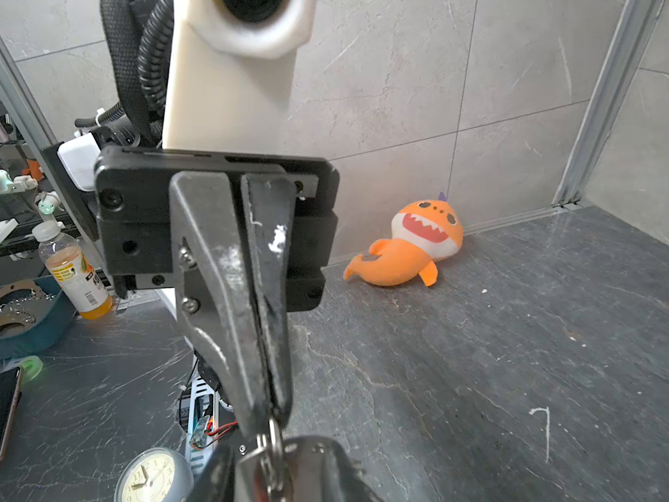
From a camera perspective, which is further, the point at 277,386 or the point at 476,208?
the point at 476,208

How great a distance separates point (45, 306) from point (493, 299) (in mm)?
840

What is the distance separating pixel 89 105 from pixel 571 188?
0.990 metres

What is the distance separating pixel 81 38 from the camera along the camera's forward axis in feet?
1.486

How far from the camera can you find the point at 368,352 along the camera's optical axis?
53.2 centimetres

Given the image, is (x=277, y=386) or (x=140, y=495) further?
(x=140, y=495)

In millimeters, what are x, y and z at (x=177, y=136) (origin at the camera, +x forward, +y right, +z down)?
(131, -65, -44)

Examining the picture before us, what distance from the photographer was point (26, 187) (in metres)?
0.841

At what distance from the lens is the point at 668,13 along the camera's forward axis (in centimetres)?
67.0

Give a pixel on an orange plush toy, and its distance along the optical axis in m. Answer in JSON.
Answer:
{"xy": [409, 247], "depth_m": 0.631}

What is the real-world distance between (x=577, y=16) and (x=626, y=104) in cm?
19.2

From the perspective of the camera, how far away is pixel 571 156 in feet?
2.706

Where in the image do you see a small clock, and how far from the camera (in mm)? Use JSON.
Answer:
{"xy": [154, 483], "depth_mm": 341}

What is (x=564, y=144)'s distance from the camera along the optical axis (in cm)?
80.9

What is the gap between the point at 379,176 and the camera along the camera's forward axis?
0.721 meters

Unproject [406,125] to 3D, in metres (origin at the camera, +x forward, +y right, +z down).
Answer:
(0.681, 0.129, -0.224)

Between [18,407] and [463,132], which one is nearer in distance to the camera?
[18,407]

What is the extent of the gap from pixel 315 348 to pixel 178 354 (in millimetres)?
238

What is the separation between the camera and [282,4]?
9.6 cm
